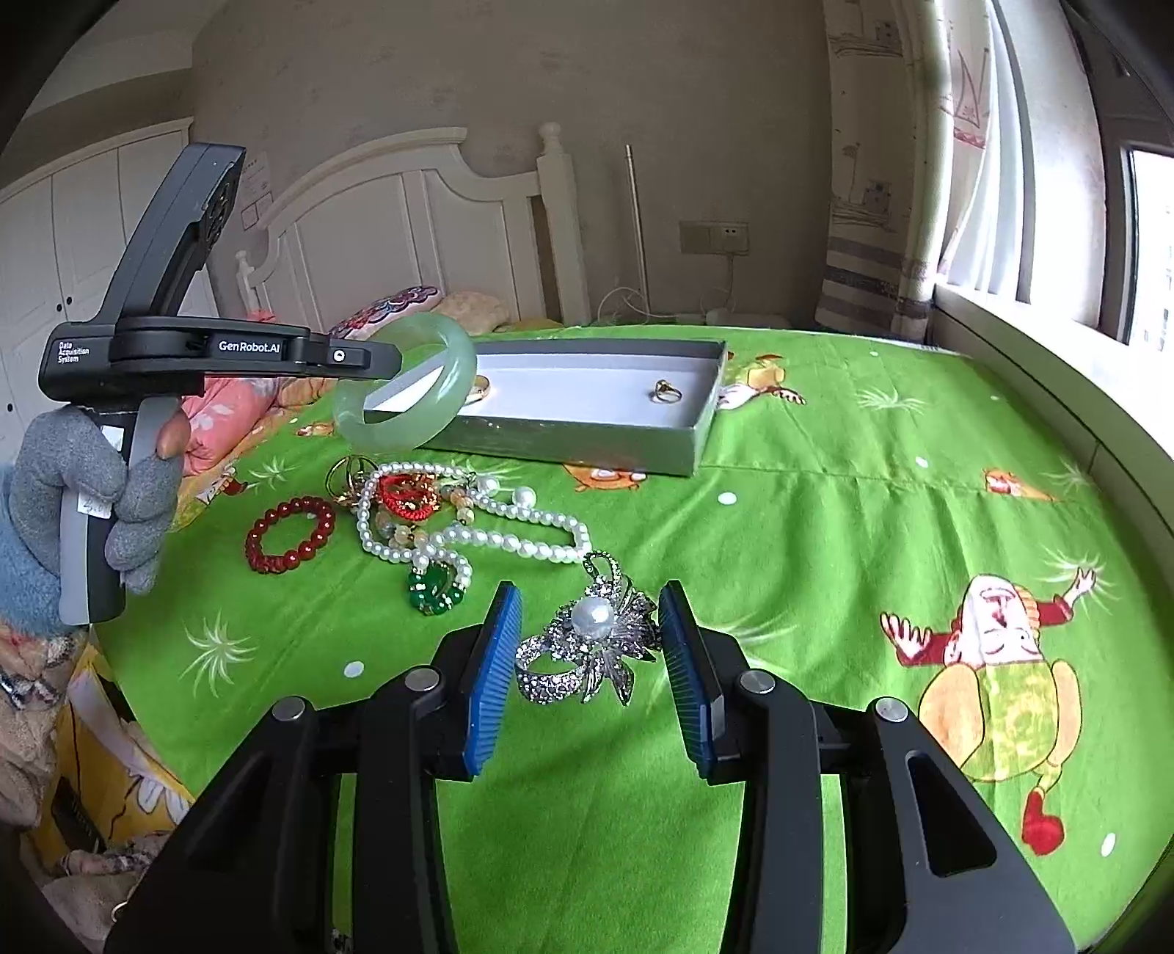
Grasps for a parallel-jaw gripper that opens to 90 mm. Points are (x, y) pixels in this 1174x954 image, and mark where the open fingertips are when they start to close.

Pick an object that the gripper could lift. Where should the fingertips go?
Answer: [[406, 566], [480, 591]]

